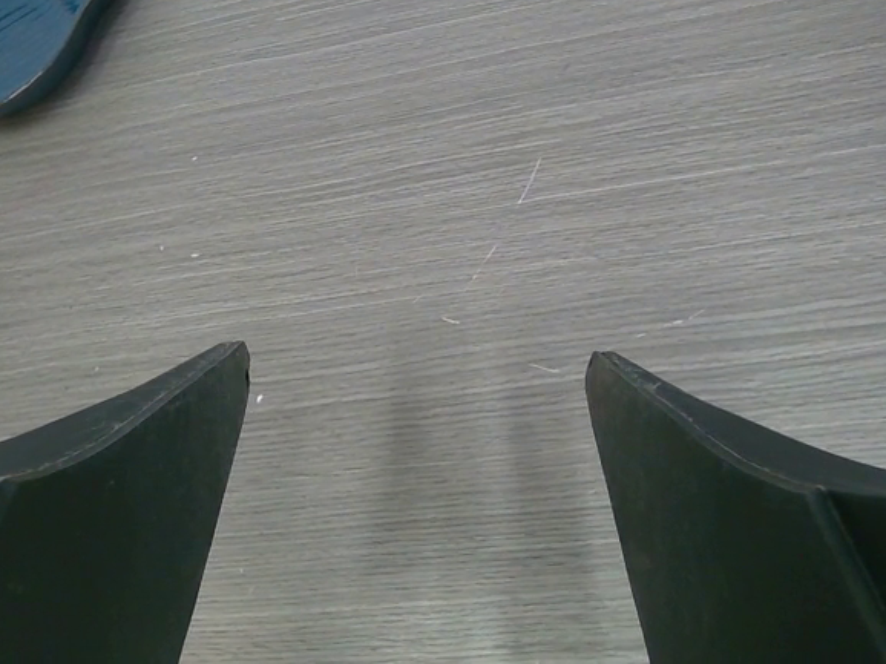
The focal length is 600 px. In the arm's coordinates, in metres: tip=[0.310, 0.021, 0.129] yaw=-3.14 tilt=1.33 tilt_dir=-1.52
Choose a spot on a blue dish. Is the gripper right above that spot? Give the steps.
Blue dish: at (19, 5)
Where the gripper would land: (474, 456)
Error right in the picture ≈ -0.302 m
Error up in the picture ≈ 0.306 m
Picture right, in the arm's axes = (cos(yaw), sin(yaw)) = (cos(-3.14), sin(-3.14)) = (-1.000, -0.002)
Picture up, in the arm's axes = (-sin(yaw), cos(yaw)) = (0.002, -1.000)
Move = error right × picture right + error up × picture up = -0.302 × (-1.000, -0.002) + 0.306 × (0.002, -1.000) = (0.303, -0.305) m
New position = tip + move = (0.310, 0.021) + (0.303, -0.305) = (0.613, -0.284) m
Distance to move = √(0.303² + (-0.305)²) = 0.430 m
Lined up (within 0.02 m)? 0.430 ≥ 0.02, so no
